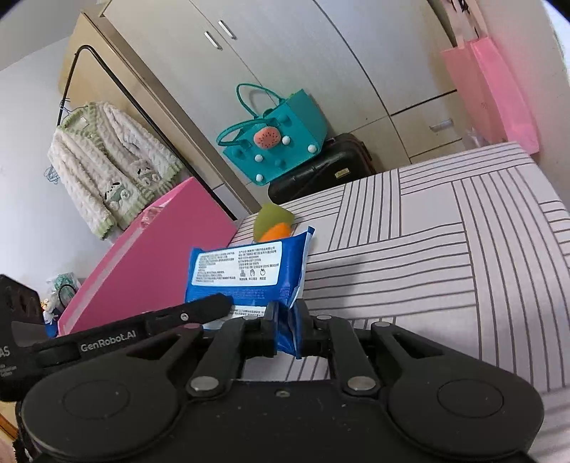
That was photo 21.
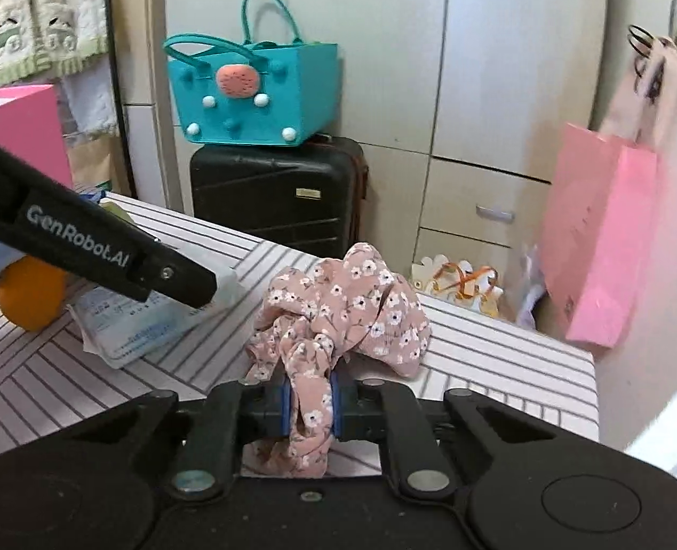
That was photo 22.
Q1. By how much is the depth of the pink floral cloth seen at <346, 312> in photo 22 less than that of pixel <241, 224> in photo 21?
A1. 28.2 centimeters.

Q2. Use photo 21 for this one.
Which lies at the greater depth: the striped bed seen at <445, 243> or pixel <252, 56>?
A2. Pixel <252, 56>.

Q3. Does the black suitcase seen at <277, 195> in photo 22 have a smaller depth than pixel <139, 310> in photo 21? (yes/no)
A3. No.

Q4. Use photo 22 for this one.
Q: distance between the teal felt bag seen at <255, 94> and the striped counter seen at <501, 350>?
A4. 68.1 centimeters.

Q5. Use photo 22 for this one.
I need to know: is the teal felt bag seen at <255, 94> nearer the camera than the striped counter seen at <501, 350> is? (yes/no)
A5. No.

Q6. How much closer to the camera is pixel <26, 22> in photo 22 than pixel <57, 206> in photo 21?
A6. 57.1 centimeters.

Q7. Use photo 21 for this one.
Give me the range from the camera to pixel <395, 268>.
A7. 18.7 centimeters.

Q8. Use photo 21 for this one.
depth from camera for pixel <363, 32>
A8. 63.5 centimeters.

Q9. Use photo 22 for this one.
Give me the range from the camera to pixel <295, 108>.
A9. 70.2 centimeters.

